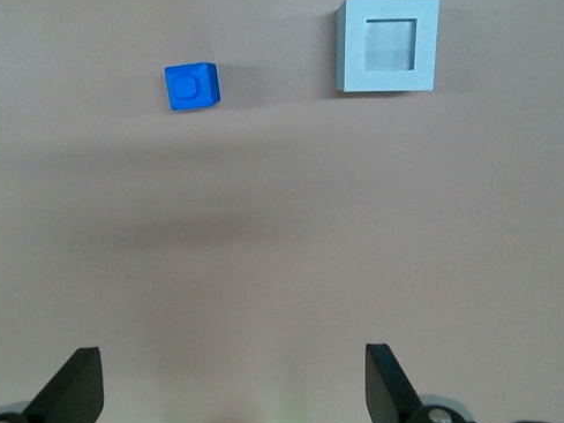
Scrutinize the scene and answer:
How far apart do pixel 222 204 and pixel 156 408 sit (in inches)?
13.28

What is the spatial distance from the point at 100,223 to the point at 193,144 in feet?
0.55

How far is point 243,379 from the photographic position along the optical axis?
2.143ft

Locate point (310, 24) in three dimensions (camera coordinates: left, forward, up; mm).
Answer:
(-33, 507, 217)

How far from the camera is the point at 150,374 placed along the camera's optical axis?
0.65m

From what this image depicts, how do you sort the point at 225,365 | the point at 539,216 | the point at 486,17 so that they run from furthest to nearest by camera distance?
the point at 225,365 → the point at 539,216 → the point at 486,17

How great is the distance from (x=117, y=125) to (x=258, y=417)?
0.47 metres

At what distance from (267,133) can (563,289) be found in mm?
447

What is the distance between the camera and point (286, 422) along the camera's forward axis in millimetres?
675

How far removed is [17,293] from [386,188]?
1.727ft

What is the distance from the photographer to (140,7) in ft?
1.65

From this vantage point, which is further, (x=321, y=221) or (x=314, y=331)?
(x=314, y=331)

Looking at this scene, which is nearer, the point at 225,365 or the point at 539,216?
the point at 539,216

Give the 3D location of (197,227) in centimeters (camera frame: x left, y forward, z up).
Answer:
(11.1, 58.4, -2.1)

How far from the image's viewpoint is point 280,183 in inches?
22.25

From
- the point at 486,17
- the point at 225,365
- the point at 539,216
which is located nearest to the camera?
the point at 486,17

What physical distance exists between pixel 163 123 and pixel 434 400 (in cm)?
54.3

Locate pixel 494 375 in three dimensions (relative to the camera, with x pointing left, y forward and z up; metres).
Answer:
(-0.300, 0.648, -0.232)

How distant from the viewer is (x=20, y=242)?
1.938ft

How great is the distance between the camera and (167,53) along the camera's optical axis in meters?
0.52

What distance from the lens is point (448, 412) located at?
98mm

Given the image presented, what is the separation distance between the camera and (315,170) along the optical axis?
560 millimetres
